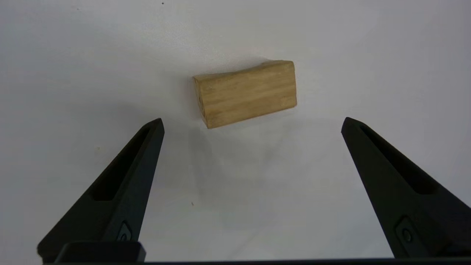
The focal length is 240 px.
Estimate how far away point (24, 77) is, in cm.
13.0
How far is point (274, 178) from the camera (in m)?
0.199
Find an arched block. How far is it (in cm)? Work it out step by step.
Pixel: (246, 94)
Edge pixels: (243, 69), (252, 117)
Span in the image = sqrt((252 - 243)**2 + (117 - 69)**2) = 49 px
Physical span ~ 2.9 cm
Depth = focal length * physical span / span in the image = 240 * 2.9 / 49 = 14.2 cm
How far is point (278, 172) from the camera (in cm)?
19.8
